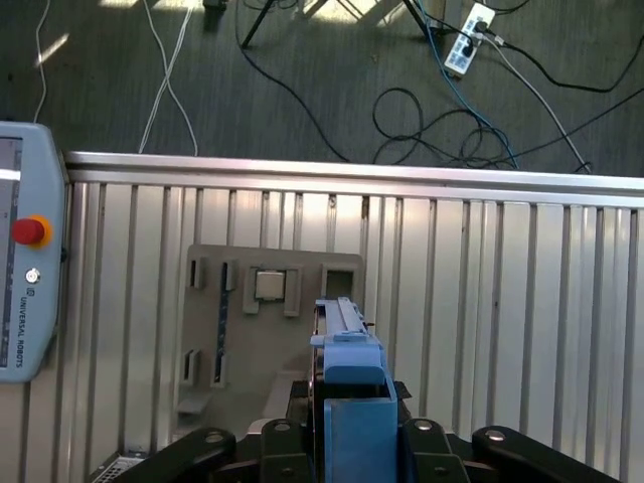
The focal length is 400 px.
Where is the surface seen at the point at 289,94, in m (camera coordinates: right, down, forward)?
(-0.101, -0.506, 1.328)

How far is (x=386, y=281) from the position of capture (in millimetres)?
476

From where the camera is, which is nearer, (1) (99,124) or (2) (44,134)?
(2) (44,134)

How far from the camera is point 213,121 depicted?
133.4 centimetres

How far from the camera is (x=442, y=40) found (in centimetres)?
130.3

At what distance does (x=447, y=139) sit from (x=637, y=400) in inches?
39.71

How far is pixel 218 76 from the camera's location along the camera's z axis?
1336 mm

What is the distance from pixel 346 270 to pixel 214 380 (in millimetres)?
194

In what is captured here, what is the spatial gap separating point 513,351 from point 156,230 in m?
0.45

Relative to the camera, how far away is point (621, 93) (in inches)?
51.89

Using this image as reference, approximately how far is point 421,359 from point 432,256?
0.407 feet

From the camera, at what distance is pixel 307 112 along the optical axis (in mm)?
1326

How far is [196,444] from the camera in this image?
10.4cm

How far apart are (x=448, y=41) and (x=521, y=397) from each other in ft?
3.95

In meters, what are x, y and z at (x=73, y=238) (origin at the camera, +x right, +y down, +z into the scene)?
(-0.299, -0.009, 0.483)

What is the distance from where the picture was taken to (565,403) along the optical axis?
1.539 feet

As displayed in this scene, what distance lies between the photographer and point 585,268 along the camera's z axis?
1.548ft

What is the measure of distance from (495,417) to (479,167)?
3.321 ft

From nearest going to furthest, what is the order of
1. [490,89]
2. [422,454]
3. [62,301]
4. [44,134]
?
[422,454] → [44,134] → [62,301] → [490,89]

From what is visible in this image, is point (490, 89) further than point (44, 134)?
Yes

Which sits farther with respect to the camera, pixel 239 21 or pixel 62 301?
pixel 239 21

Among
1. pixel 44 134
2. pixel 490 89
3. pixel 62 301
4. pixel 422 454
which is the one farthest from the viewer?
pixel 490 89

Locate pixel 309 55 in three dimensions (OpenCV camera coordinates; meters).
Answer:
(-0.034, -0.635, 1.327)
